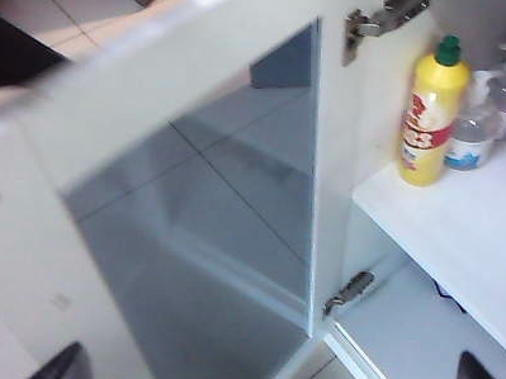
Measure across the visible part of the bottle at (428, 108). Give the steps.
Physical size ≈ 5.4 cm
Opposite edges: (410, 103), (454, 116)
Apparent size = √((454 - 410)² + (116 - 103)²) = 46 px
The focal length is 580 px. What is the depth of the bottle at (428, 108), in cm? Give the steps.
Distance = focal length × physical size / apparent size = 580 × 5.4 / 46 = 68.1 cm
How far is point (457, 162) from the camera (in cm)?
79.1
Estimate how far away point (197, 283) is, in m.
0.569
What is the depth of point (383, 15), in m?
0.553
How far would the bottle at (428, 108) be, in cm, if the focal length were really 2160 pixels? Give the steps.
Distance = focal length × physical size / apparent size = 2160 × 5.4 / 46 = 253.6 cm
